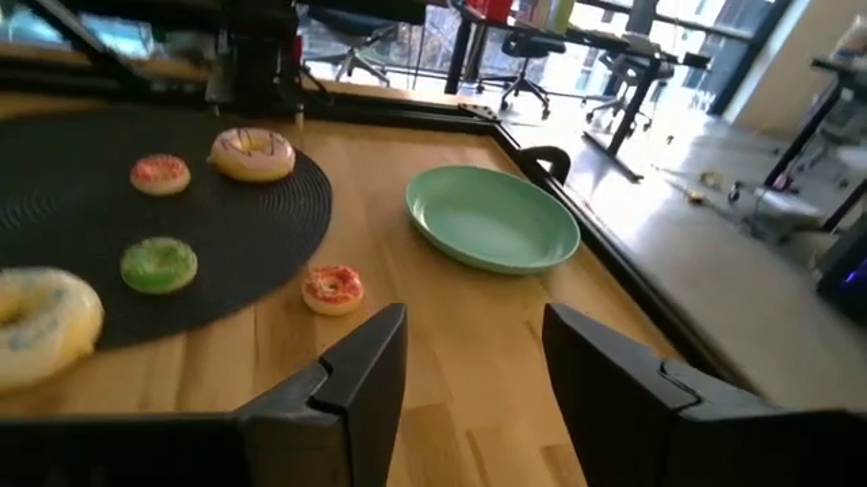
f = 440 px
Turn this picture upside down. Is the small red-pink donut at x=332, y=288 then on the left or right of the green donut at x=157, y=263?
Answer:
left
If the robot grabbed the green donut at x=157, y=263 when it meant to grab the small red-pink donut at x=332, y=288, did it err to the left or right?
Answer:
left
